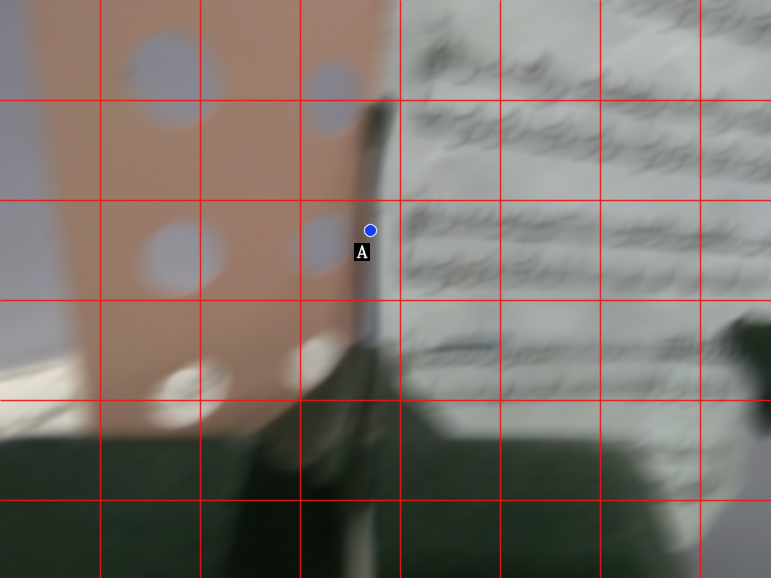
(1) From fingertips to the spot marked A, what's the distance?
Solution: About 42 mm from the spot marked A.
